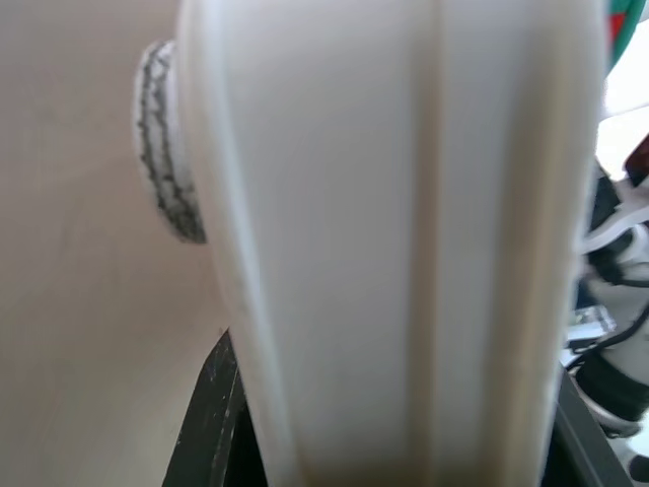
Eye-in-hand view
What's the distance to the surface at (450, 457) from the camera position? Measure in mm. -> 60 millimetres
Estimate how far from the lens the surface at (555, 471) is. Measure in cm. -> 6.1 centimetres
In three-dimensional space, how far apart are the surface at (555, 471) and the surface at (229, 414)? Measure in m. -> 0.051 metres
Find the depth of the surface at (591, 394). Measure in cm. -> 33.2 centimetres
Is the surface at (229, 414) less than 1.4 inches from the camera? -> nope
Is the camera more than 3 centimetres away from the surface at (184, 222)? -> yep
